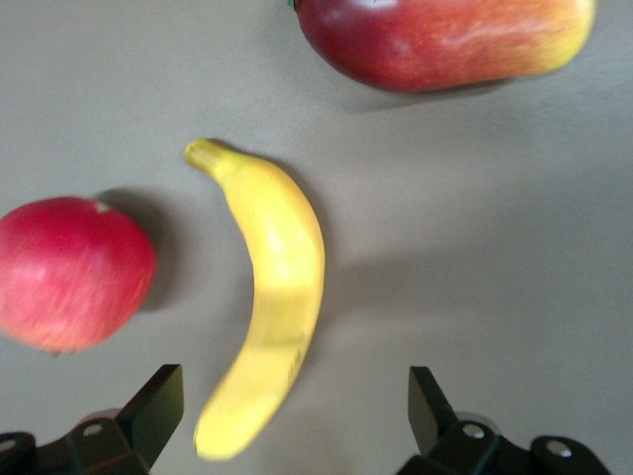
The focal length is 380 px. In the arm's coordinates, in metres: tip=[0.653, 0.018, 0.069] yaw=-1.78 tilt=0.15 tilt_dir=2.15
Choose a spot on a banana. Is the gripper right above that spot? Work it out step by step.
Banana: at (269, 287)
Going straight down, the gripper lands at: (307, 346)
Offset right in the picture: about -0.018 m
Offset up in the picture: about 0.033 m
Picture right, in the arm's axes = (cos(yaw), sin(yaw)) = (cos(-1.78), sin(-1.78)) = (-0.208, -0.978)
Picture up, in the arm's axes = (-sin(yaw), cos(yaw)) = (0.978, -0.208)
Move = offset right * picture right + offset up * picture up = -0.018 * (-0.208, -0.978) + 0.033 * (0.978, -0.208) = (0.036, 0.011) m
Target = tip + move = (0.653, 0.018) + (0.036, 0.011) = (0.689, 0.029) m
Length of the move = sqrt(0.036^2 + 0.011^2) = 0.038 m
Lined up (within 0.02 m)? 0.038 >= 0.02, so no
